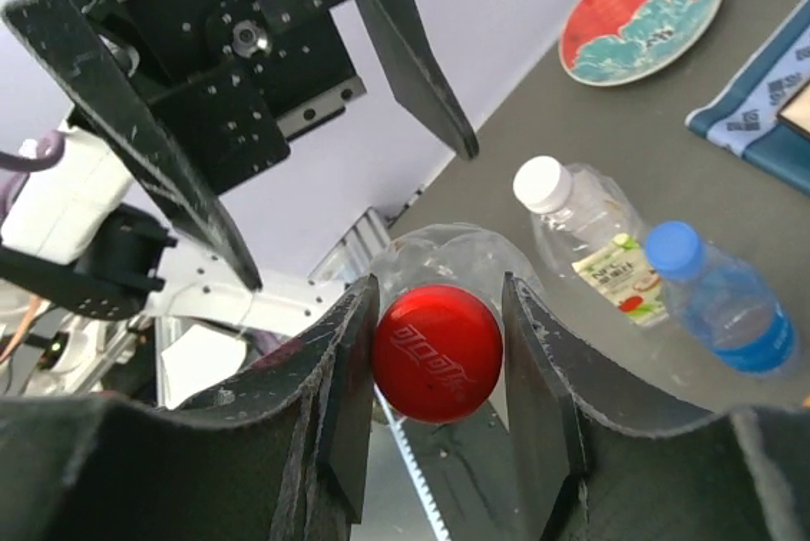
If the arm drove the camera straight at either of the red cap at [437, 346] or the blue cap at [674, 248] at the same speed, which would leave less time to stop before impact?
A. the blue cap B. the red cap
B. the red cap
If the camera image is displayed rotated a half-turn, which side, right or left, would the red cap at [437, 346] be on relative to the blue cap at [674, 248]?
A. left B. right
B. right
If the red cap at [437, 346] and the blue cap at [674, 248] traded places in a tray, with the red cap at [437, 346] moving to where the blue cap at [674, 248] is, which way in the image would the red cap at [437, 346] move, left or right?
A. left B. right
B. right
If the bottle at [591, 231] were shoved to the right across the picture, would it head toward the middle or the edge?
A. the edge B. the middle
A. the edge
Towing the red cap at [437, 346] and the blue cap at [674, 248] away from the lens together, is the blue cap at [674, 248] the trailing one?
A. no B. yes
A. no
